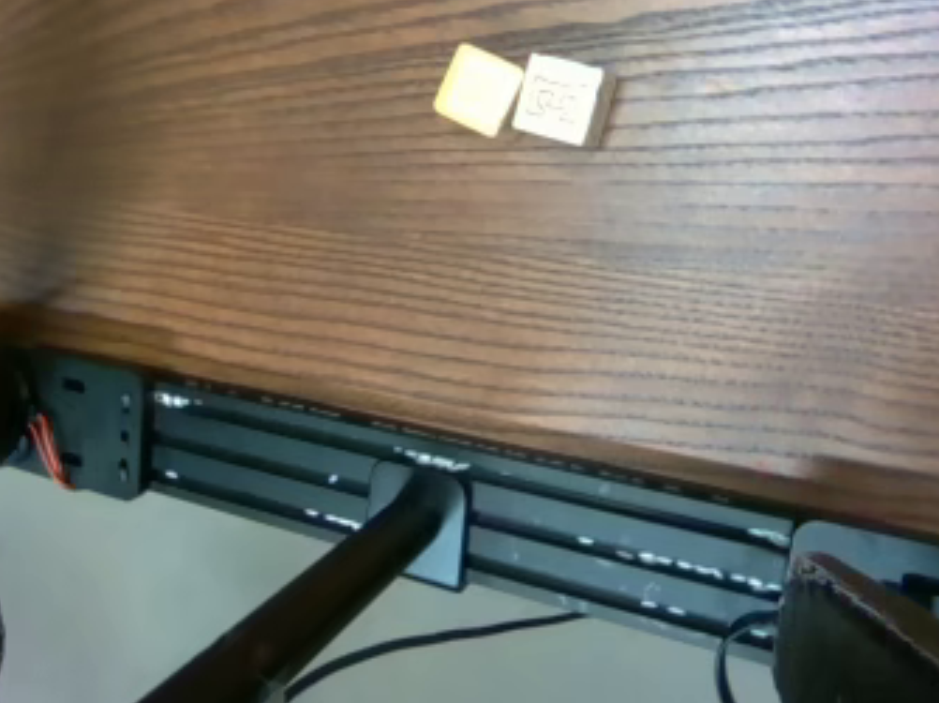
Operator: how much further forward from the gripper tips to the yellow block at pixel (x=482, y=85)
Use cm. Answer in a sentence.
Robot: Along where the gripper points, the separation between its tips and the yellow block at pixel (x=482, y=85) is 29.3 cm.
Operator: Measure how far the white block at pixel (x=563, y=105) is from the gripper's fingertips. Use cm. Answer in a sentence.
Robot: Measured from the fingertips, the white block at pixel (x=563, y=105) is 28.6 cm away.
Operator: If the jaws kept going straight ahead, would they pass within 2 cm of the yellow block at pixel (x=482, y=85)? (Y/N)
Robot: N
